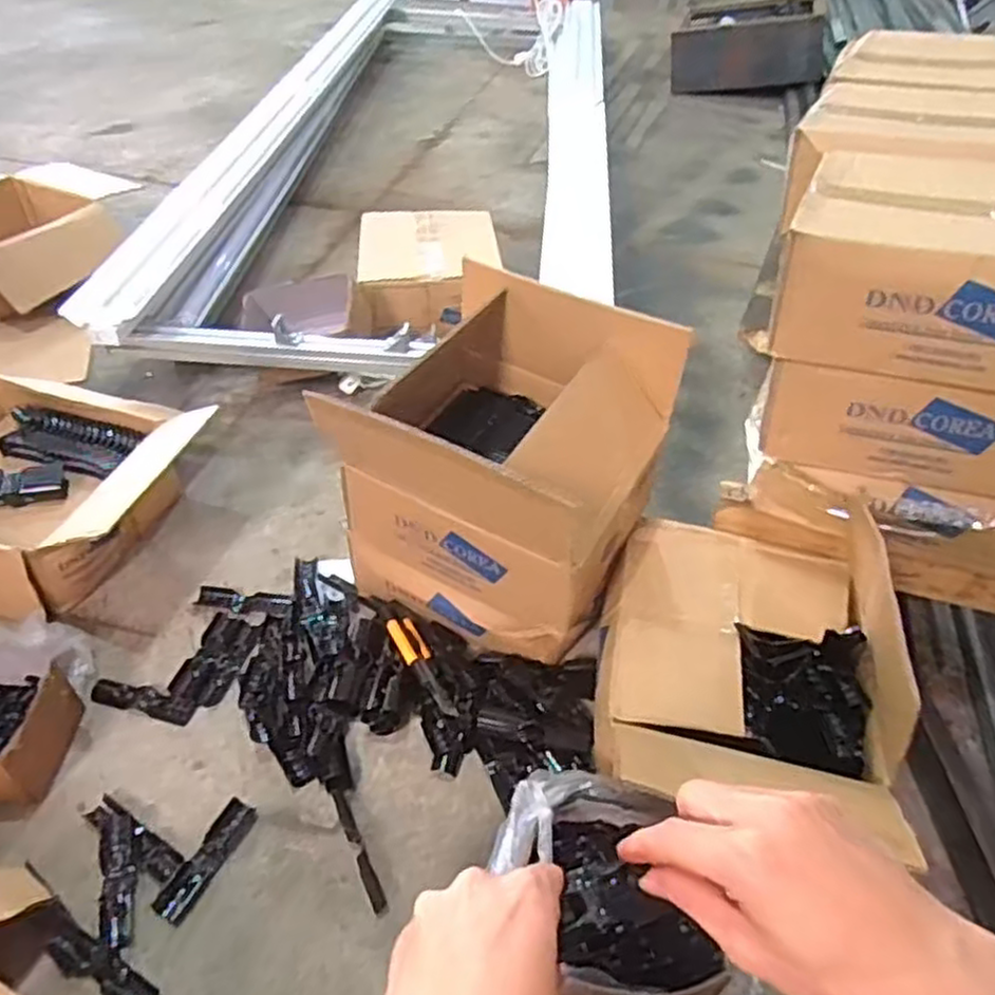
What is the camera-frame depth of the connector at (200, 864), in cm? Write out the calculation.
Edge pixels: (250, 805), (161, 919)
True span across the view ≈ 15.2 cm
Span in pixels = √((250 − 161)² + (919 − 805)²) = 145 px
Focal length ≈ 780 px
Depth = focal length × true span ÷ span in pixels = 780 × 15.2 ÷ 145 = 81.8 cm
